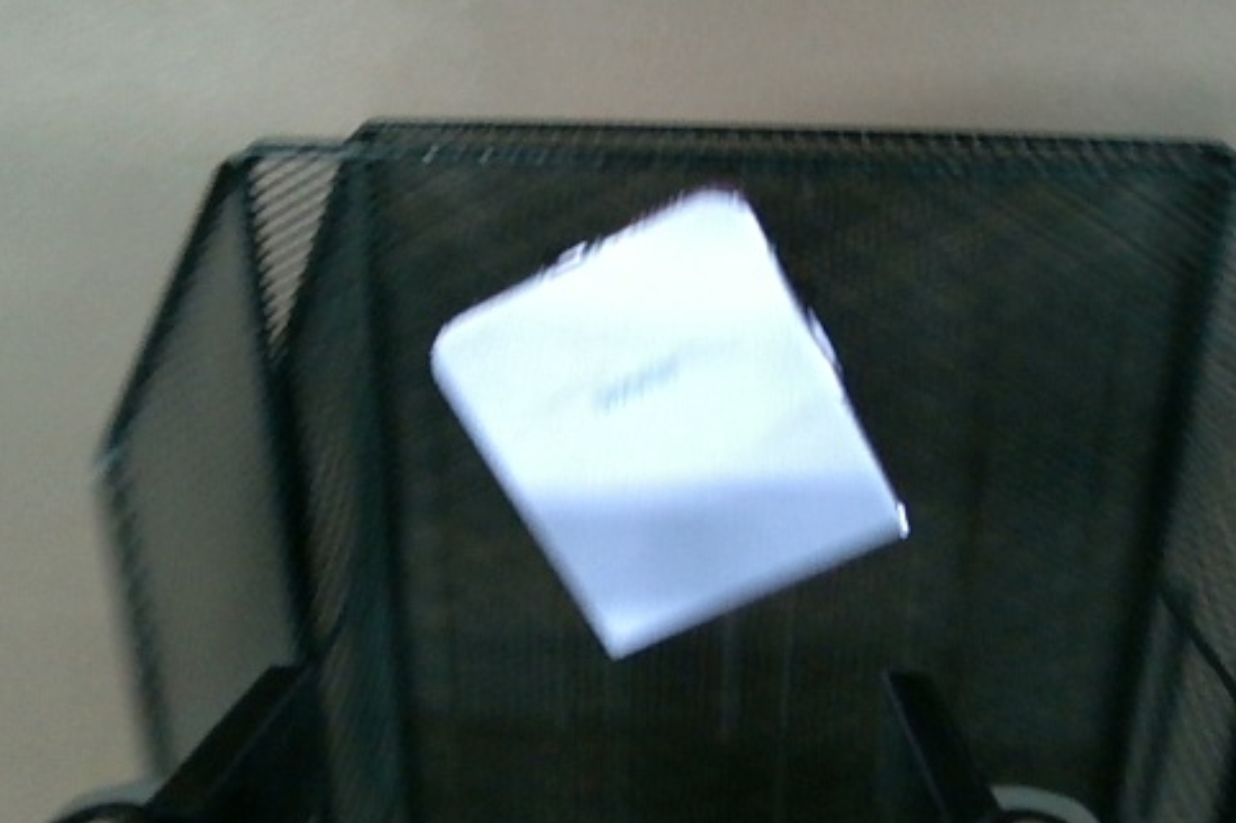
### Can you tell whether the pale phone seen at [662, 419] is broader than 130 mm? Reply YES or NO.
NO

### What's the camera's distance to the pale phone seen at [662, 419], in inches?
8.2

